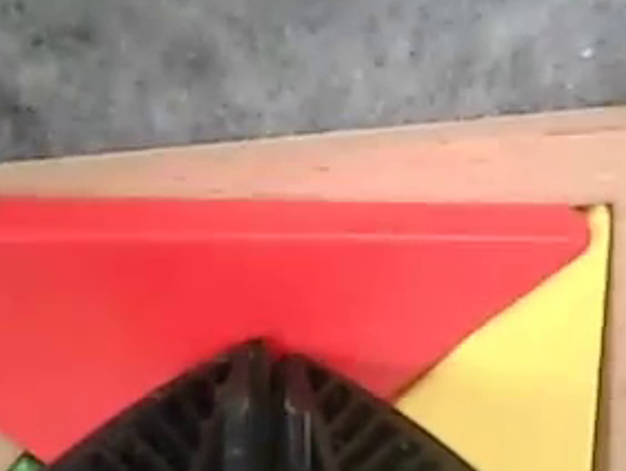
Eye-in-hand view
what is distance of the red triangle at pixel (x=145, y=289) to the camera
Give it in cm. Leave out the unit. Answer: 12.1
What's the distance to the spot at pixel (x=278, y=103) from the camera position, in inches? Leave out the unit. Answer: 4.8
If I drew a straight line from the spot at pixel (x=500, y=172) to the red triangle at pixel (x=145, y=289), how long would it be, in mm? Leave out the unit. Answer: 45
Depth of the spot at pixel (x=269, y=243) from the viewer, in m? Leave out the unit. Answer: 0.119
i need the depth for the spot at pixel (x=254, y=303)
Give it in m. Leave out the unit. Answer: 0.122
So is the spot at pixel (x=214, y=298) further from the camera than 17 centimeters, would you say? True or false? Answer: False
